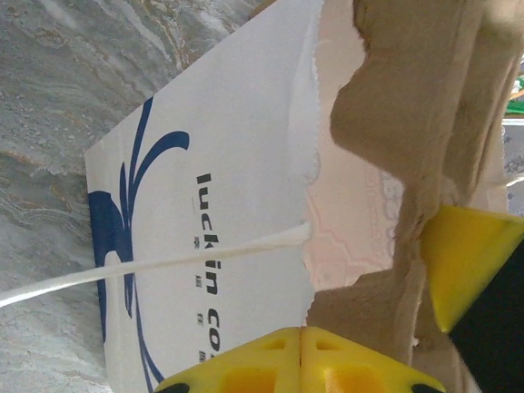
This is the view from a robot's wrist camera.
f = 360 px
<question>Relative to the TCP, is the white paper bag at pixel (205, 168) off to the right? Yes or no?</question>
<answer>no</answer>
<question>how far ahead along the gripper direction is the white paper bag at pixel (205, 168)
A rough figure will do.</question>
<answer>7 cm</answer>
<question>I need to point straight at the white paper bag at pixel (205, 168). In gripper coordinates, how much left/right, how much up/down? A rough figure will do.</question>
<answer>left by 4 cm, up by 3 cm</answer>
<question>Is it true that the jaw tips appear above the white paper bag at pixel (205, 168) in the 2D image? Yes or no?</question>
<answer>no</answer>
